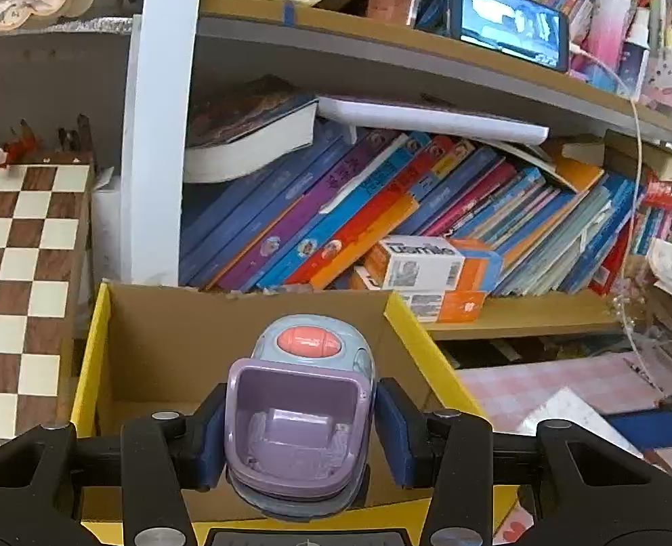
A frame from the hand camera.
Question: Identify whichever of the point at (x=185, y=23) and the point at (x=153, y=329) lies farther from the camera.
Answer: The point at (x=153, y=329)

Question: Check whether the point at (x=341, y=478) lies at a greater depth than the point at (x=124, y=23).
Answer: No

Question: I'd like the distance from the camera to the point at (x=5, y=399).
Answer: 28.8 cm

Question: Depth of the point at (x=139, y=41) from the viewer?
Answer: 31.5 cm

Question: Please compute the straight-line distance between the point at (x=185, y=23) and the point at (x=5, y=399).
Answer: 29.2 cm

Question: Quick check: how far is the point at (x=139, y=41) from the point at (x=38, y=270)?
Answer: 19.2 cm

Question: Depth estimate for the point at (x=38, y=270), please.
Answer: 34.8 cm

